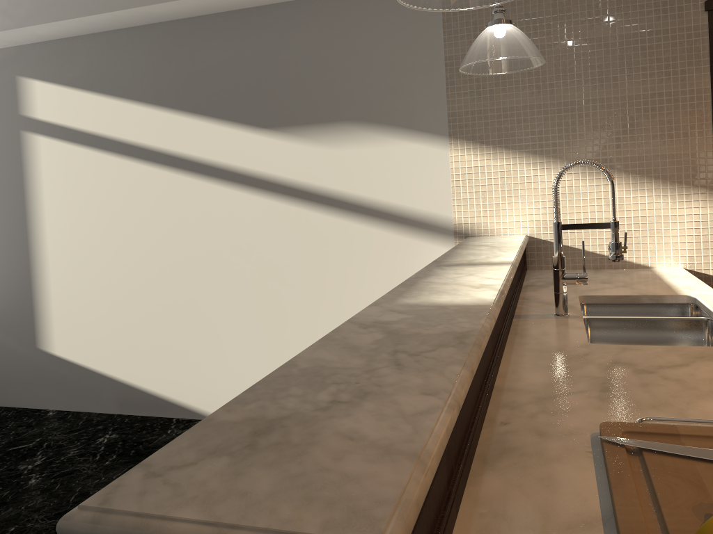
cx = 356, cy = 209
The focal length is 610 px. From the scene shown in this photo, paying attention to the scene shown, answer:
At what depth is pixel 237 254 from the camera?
372 centimetres

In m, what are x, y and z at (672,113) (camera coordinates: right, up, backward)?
(1.52, 0.46, -2.96)

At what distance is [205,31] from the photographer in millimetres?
3711

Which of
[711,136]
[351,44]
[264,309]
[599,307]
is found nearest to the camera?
[599,307]

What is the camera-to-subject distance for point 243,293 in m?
3.72

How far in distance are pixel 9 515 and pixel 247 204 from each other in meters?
1.91

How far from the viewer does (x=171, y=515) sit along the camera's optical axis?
1.83 feet

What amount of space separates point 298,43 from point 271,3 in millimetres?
287

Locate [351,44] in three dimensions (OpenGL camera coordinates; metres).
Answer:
(-0.03, 0.92, -3.44)

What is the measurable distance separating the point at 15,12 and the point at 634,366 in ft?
12.8

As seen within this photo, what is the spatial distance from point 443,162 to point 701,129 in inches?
48.8

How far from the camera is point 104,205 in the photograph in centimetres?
399

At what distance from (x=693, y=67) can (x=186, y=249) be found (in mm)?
2955

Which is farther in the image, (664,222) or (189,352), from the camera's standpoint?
(189,352)

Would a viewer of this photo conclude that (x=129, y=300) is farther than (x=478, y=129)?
Yes

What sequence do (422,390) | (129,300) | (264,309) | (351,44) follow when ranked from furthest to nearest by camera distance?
1. (129,300)
2. (264,309)
3. (351,44)
4. (422,390)

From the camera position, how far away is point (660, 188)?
2.99 m

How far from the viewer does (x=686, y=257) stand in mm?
2971

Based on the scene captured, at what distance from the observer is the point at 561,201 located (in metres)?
3.13

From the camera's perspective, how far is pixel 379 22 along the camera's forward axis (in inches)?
133

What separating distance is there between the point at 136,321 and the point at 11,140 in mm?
1541

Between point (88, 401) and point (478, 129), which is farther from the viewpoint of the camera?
point (88, 401)

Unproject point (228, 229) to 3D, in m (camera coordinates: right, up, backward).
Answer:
(-0.77, -0.12, -3.73)
